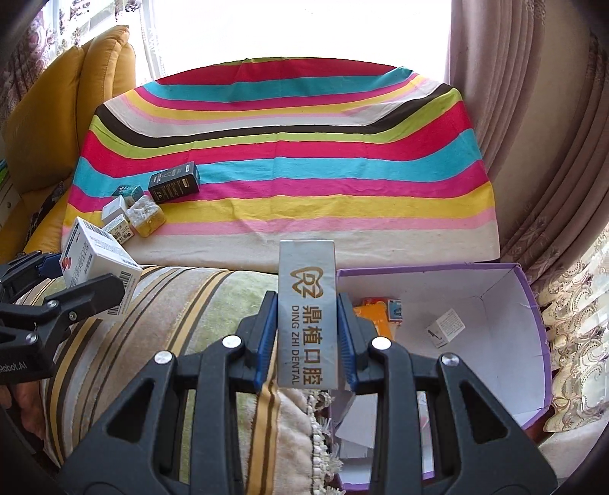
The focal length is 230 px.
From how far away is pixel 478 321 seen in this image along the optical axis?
0.308 m

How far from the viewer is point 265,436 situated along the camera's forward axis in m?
0.094

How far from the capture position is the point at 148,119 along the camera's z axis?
484 millimetres

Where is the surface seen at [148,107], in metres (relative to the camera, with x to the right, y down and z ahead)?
(-0.468, -0.380, 0.489)

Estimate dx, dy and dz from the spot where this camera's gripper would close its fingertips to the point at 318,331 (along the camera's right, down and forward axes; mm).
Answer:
(4, 9, -24)

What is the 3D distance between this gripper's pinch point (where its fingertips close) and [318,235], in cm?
16.8

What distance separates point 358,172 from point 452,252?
0.200 meters

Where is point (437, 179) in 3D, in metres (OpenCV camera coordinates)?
(0.234, -0.103, 0.369)

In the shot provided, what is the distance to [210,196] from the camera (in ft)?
1.117

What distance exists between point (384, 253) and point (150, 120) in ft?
2.207

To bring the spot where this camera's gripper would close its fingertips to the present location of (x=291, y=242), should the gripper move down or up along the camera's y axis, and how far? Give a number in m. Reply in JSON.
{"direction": "up", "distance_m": 0.034}

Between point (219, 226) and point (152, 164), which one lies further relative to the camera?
point (152, 164)

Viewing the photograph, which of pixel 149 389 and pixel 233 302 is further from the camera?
pixel 233 302

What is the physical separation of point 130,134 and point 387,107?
0.656 metres

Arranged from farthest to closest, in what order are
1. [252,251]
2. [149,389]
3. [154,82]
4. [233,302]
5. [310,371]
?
1. [154,82]
2. [252,251]
3. [233,302]
4. [310,371]
5. [149,389]

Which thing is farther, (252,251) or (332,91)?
(332,91)

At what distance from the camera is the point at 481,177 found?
31.4 cm

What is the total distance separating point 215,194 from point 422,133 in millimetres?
411

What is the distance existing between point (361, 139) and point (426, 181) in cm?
17.3

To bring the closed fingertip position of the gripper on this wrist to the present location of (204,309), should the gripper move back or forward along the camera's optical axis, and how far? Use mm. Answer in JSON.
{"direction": "forward", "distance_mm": 31}

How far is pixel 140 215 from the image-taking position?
10.94 inches

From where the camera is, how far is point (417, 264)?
10.50 inches

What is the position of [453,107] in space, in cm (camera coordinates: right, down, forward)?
(28.9, -25.6, 34.6)

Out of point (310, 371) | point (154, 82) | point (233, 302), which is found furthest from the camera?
point (154, 82)

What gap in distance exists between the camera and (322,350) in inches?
4.01

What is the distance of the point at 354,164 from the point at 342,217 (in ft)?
0.443

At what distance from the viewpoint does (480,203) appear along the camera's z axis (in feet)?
1.023
